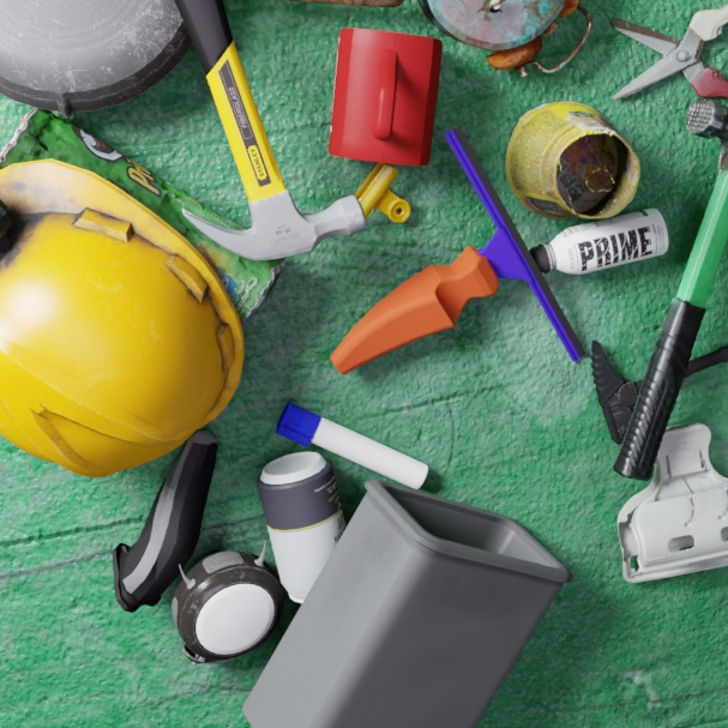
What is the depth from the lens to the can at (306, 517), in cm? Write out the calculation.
Opposite edges: (271, 461), (303, 602)
Actual span across the view ~ 12.1 cm
Span in the image = sqrt((303 - 271)**2 + (602 - 461)**2) = 145 px
Focal length ~ 1100 px
Distance = focal length * actual span / span in the image = 1100 * 12.1 / 145 = 91.8 cm
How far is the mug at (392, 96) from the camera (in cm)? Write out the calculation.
Opposite edges: (390, 31), (375, 162)
Actual span across the view ~ 10.1 cm
Span in the image = sqrt((390 - 375)**2 + (162 - 31)**2) = 132 px
Distance = focal length * actual span / span in the image = 1100 * 10.1 / 132 = 84.2 cm
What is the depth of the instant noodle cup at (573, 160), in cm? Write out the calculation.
Opposite edges: (505, 161), (639, 161)
Actual span across the view ~ 10.7 cm
Span in the image = 639 - 505 = 134 px
Distance = focal length * actual span / span in the image = 1100 * 10.7 / 134 = 87.8 cm
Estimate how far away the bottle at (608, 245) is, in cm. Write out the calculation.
Opposite edges: (534, 261), (667, 228)
Actual span across the view ~ 11.5 cm
Span in the image = sqrt((667 - 534)**2 + (261 - 228)**2) = 137 px
Distance = focal length * actual span / span in the image = 1100 * 11.5 / 137 = 92.3 cm
